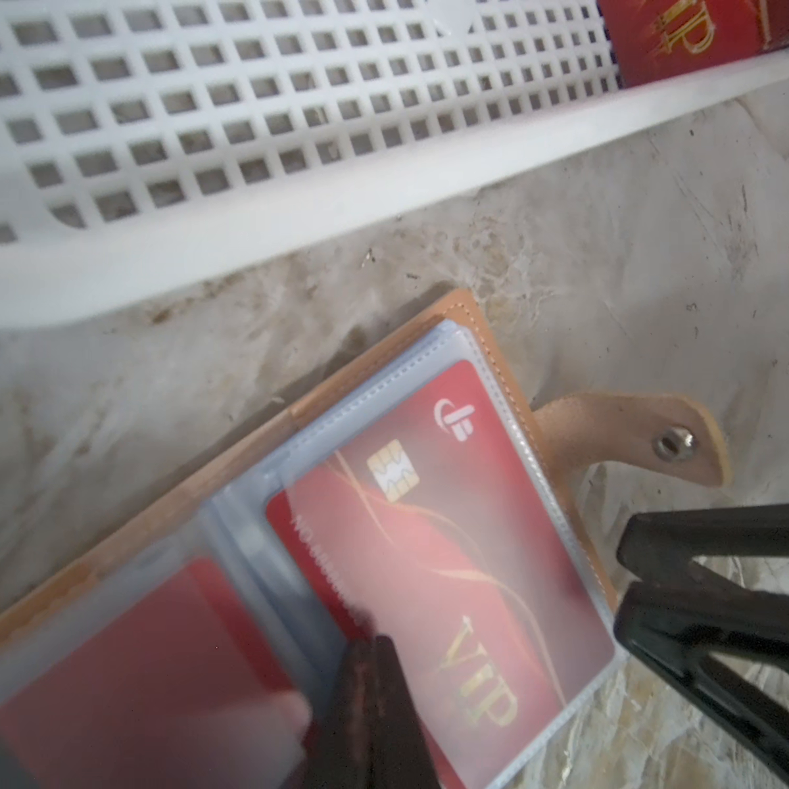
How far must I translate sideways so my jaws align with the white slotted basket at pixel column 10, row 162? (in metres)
left: 0.061 metres
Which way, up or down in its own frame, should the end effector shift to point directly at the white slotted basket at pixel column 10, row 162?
up
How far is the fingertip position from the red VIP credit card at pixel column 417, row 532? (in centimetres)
around 2.7 centimetres
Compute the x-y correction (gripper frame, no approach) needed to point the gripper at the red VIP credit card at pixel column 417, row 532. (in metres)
right: 0.011 metres and up: 0.022 metres
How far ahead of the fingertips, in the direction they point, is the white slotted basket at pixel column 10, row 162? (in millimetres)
around 22 millimetres
